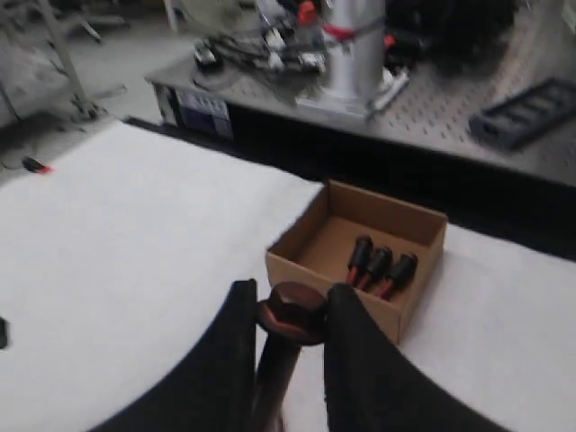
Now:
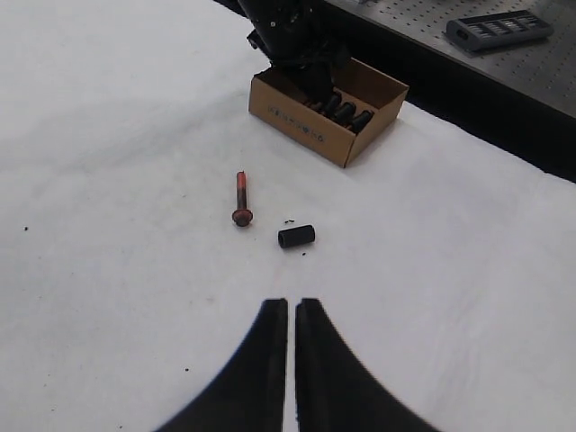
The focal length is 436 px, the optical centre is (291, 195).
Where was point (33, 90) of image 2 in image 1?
[30, 323]
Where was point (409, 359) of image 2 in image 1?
out of view
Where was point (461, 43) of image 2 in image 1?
[492, 141]
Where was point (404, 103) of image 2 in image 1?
[447, 228]
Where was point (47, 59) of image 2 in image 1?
[45, 277]
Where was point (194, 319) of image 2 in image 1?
out of view
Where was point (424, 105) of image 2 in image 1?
[470, 218]
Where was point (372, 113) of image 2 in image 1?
[414, 259]
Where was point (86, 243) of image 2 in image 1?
out of view
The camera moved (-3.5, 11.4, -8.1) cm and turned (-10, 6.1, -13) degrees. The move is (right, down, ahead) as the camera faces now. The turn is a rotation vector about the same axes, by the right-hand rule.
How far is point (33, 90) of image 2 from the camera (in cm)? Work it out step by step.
Match in image 1: (30, 323)
Lens distortion: small
Without the rotation = (30, 323) rotated by (10, -6.1, 13) degrees = (-45, 181)
Disparity in y = 181 − 90 = 91 px
Pixels from centre = 181 − 195 = -14 px
Depth = (focal length × move down − pixels from centre × move ahead) / disparity = (436 × 11.4 − (-14) × (-8.1)) / 91 = (4970.4 − 113.4) / 91 = 4857 / 91 = 53.4 cm
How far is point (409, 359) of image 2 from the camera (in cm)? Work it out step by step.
Match in image 1: out of view, so can't triangulate
Depth ≈ 37.9 cm
